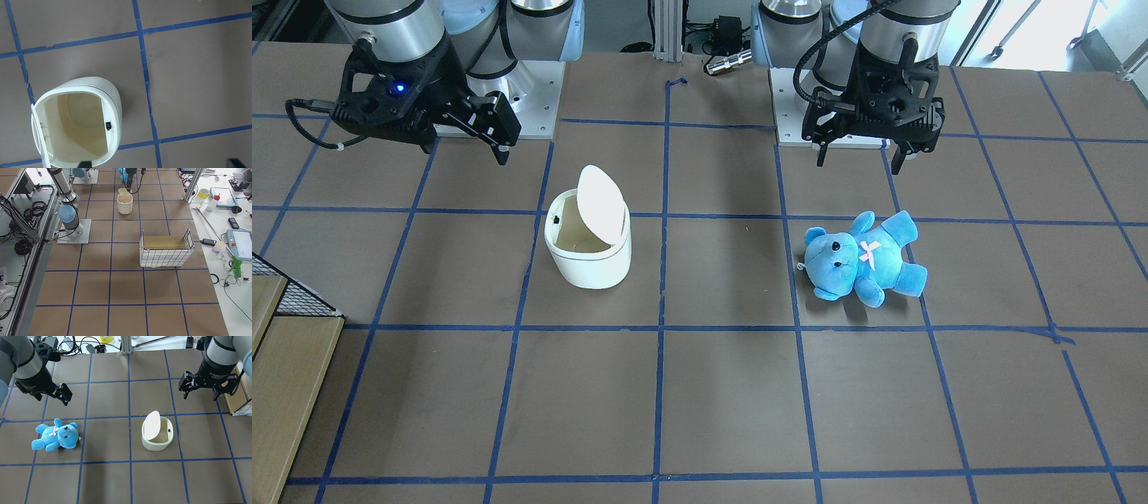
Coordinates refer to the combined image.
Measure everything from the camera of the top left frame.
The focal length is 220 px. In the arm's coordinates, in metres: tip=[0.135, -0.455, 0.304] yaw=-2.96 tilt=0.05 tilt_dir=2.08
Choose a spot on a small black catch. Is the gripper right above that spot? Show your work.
Small black catch: at (108, 126)
Where the gripper would land: (145, 92)
Error right in the picture: about -0.059 m
Error up in the picture: about -0.025 m
Picture right, in the arm's axes = (cos(yaw), sin(yaw)) = (cos(-2.96), sin(-2.96)) = (-0.984, -0.181)
Picture up, in the arm's axes = (-sin(yaw), cos(yaw)) = (0.181, -0.984)
Move = error right * picture right + error up * picture up = -0.059 * (-0.984, -0.181) + (-0.025) * (0.181, -0.984) = (0.054, 0.035) m
Target = tip + move = (0.135, -0.455) + (0.054, 0.035) = (0.189, -0.420) m
Length of the move = sqrt(0.054^2 + 0.035^2) = 0.064 m
Lined up (within 0.02 m)? 0.064 >= 0.02, so no
